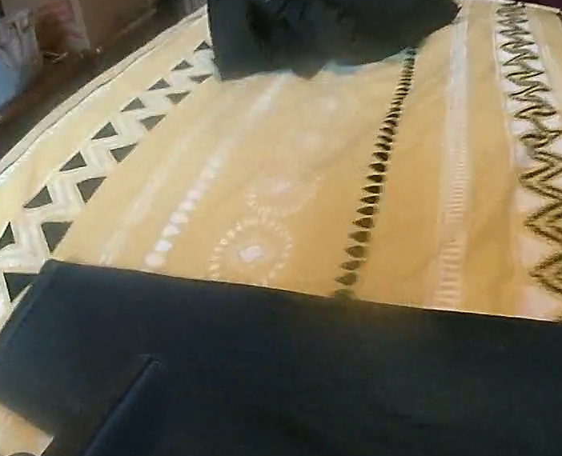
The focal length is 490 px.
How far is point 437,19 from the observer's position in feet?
2.946

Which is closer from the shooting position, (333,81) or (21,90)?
(333,81)

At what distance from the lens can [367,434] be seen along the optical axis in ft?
0.992

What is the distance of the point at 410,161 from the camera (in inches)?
22.41

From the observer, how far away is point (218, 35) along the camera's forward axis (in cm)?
81.7

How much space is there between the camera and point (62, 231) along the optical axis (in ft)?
1.760

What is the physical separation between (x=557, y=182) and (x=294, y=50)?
0.491 metres

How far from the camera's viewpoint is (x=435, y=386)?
0.319 m

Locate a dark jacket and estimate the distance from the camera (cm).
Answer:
[323,0], 75.8 cm

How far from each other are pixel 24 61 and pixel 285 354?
128.0 cm

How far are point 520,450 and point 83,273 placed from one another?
40.8cm

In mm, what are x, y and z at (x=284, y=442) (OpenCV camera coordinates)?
(-2, 142, 308)

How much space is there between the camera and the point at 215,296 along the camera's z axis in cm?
41.6

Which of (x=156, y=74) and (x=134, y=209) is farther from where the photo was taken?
(x=156, y=74)

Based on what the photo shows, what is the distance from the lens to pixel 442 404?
1.008 ft

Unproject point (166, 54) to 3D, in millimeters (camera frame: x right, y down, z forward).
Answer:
(-242, -345, 943)

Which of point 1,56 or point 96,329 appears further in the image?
point 1,56

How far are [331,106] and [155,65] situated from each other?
0.401 m
